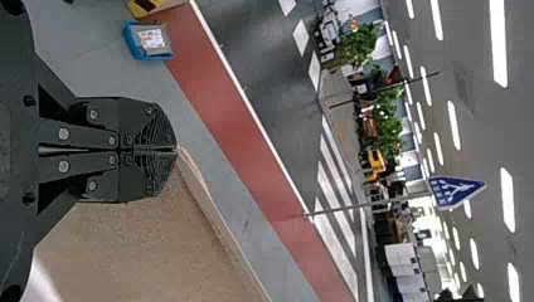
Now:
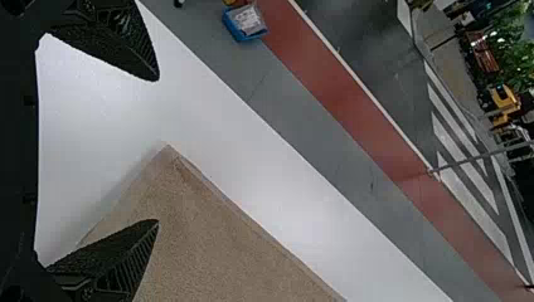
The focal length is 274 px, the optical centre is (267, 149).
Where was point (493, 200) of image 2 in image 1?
[353, 245]
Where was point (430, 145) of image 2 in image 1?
[311, 190]
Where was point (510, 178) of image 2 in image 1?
[371, 226]
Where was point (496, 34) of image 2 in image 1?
[379, 107]
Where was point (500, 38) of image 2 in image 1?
[381, 111]
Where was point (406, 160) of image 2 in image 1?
[285, 202]
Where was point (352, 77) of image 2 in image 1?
[252, 117]
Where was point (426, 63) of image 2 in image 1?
[324, 117]
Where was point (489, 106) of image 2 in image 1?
[365, 163]
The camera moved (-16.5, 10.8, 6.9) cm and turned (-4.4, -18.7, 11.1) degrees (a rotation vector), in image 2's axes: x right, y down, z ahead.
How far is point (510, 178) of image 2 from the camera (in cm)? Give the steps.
In image 1: (371, 226)
Lens distortion: small
Corrected for the turn = (371, 226) rotated by (4.4, 18.7, -11.1) degrees = (504, 183)
Parallax in x = 504 - 510 = -6 px, too small to triangulate
Estimated depth ≈ 695.5 cm
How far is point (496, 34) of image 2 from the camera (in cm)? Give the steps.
In image 1: (379, 107)
Lens distortion: small
Corrected for the turn = (379, 107) rotated by (4.4, 18.7, -11.1) degrees = (492, 37)
Parallax in x = 492 - 496 = -4 px, too small to triangulate
Estimated depth ≈ 933.7 cm
